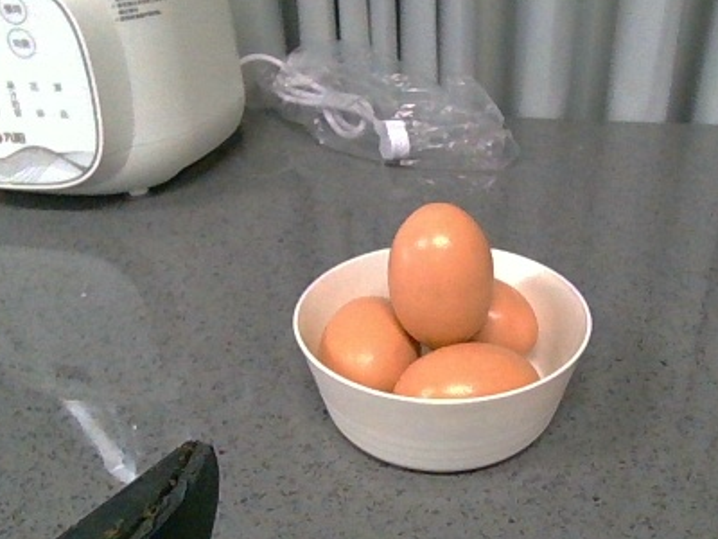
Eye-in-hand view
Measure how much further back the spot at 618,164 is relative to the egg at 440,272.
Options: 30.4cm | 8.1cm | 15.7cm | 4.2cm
30.4cm
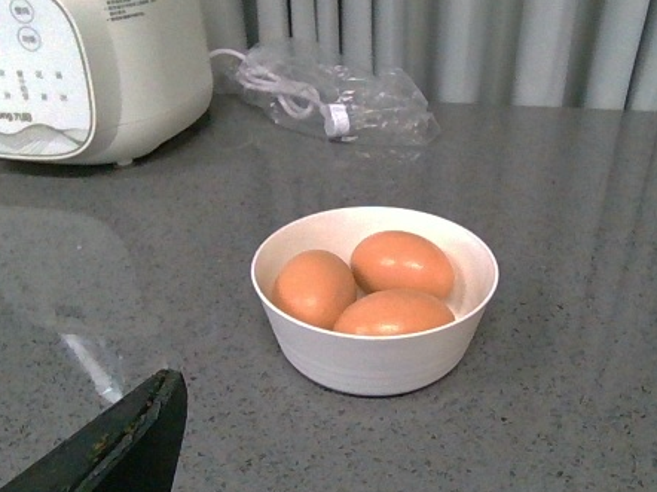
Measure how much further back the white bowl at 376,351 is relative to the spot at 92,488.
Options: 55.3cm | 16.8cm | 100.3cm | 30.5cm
16.8cm
